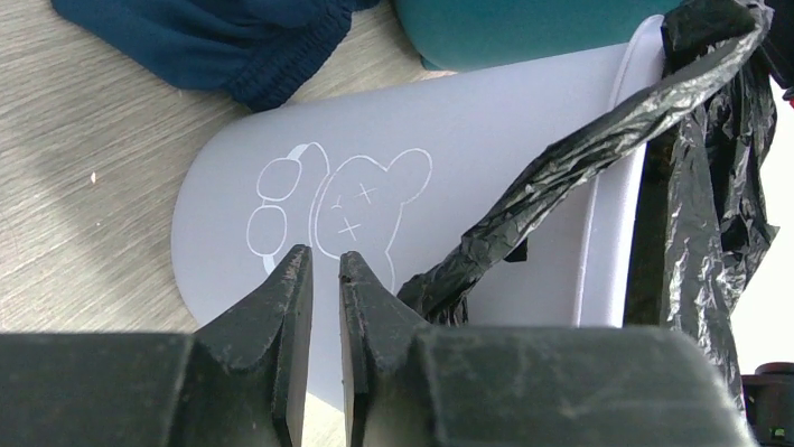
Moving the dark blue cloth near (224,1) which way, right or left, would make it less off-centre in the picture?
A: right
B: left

A

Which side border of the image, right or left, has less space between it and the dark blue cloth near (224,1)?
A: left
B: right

A

